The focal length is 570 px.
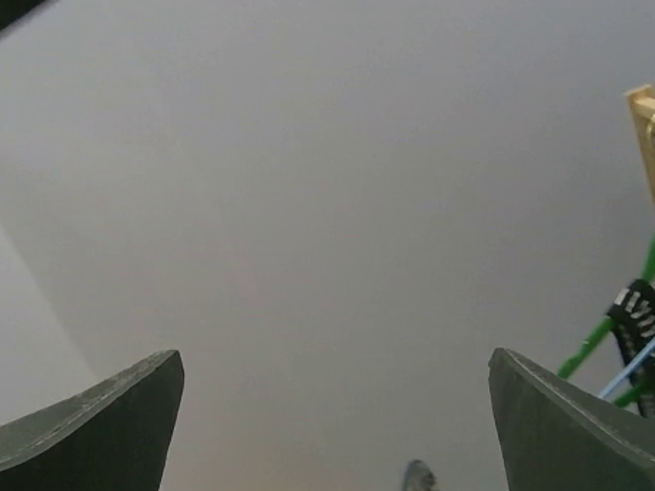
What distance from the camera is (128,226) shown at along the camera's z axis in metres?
0.892

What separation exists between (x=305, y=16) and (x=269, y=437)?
2.184 feet

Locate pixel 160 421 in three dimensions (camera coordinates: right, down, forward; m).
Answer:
(-0.039, 0.041, 0.130)

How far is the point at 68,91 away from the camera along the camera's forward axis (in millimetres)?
840

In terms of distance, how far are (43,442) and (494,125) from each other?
669mm

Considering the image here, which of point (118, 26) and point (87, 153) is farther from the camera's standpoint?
point (87, 153)

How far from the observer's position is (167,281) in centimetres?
90.7

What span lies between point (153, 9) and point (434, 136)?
400 mm

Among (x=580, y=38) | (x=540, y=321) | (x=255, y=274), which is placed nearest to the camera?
(x=580, y=38)

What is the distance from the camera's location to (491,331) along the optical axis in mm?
772

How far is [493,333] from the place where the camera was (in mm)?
771

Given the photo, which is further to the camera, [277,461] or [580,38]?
[277,461]

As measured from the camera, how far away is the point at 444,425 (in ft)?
2.779

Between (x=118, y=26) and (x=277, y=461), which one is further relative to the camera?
(x=277, y=461)

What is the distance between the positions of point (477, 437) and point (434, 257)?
298 mm

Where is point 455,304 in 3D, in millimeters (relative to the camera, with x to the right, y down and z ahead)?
(177, 82, 774)

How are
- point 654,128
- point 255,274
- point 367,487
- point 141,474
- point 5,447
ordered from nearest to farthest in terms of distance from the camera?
point 5,447
point 141,474
point 654,128
point 255,274
point 367,487

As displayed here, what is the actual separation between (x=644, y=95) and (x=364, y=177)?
1.096ft

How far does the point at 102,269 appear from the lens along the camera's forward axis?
0.939 m

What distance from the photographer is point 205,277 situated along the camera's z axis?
0.884 m

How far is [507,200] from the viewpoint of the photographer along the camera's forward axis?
2.317 ft

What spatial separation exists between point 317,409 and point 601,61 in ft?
2.080

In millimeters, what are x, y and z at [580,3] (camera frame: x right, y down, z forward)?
(271, -258, 616)
